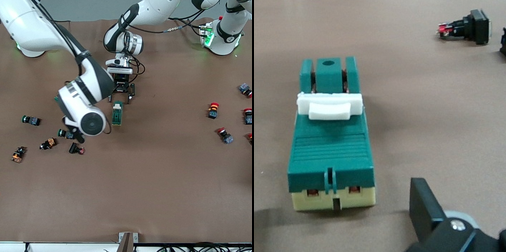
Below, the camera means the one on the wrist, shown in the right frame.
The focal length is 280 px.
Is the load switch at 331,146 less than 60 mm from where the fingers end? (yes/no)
Yes.
